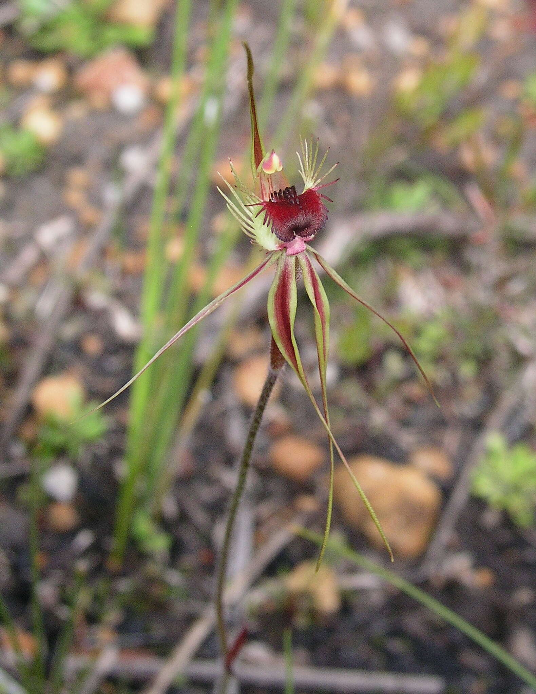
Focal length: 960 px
* **the drooping lateral sepal located at (322, 364) camera depth:** 188 mm
* **the hairy flower stem camera range:** 215 mm
* **depth reading for the red-tipped petal located at (290, 354):** 189 mm
* **range the hairy flower stem located at (241, 488) to the drooping lateral sepal located at (322, 364):** 43 mm
* **front-most of point (298, 207), point (136, 450):** Point (298, 207)
* **camera-to-point (321, 317) distance:** 193 mm
